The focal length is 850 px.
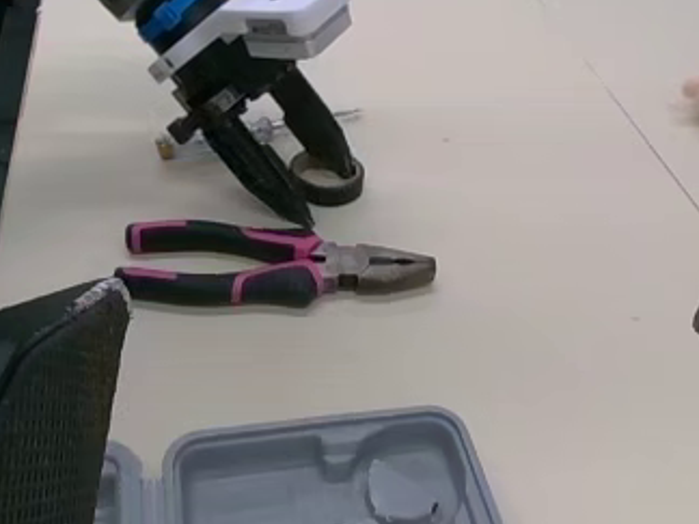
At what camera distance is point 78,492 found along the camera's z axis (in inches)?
3.33

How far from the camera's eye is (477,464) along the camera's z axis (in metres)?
0.326

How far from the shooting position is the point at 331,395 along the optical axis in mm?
373

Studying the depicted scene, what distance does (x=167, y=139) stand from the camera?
496 millimetres

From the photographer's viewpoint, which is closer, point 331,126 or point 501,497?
point 501,497

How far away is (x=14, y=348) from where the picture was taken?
7.3 centimetres

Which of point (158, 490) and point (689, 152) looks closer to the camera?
point (158, 490)

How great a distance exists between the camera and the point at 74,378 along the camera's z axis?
8.4 centimetres

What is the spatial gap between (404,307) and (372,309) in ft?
0.053

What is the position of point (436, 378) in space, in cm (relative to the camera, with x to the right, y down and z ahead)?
(4.0, 5.3, 38.5)

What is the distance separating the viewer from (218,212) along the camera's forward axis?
1.516 ft

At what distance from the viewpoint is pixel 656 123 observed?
1.894 feet

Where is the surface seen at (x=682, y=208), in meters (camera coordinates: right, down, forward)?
(0.202, -0.033, 0.505)

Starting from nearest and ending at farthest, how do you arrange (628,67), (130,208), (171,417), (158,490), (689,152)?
1. (158,490)
2. (171,417)
3. (130,208)
4. (689,152)
5. (628,67)

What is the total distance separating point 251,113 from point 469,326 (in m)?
0.197

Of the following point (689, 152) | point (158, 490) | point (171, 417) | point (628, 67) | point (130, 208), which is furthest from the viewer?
point (628, 67)

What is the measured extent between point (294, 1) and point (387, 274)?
140 millimetres

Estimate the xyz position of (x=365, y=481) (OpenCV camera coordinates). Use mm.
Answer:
(7, 86, 331)

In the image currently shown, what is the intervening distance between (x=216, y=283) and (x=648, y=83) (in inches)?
15.16

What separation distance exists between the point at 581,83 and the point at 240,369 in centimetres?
36.5

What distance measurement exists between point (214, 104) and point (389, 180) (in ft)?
0.372

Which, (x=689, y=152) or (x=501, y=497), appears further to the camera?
(x=689, y=152)

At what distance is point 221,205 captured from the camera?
1.532ft
